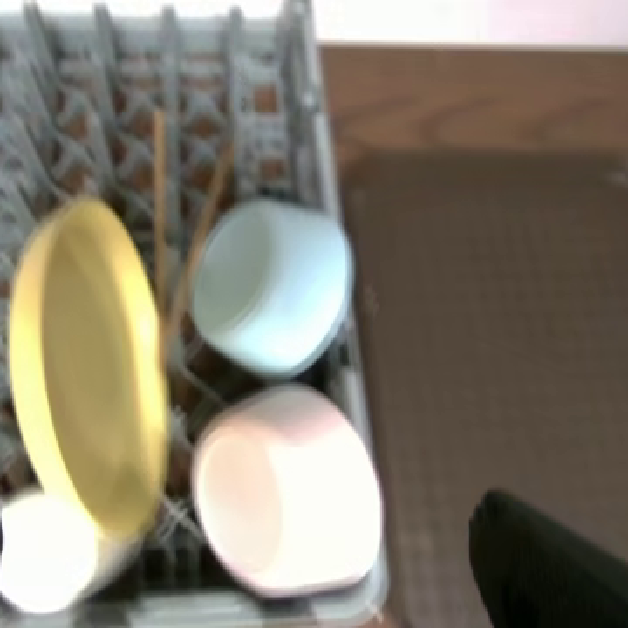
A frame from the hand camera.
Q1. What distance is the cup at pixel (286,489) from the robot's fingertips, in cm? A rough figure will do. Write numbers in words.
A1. Twenty centimetres.

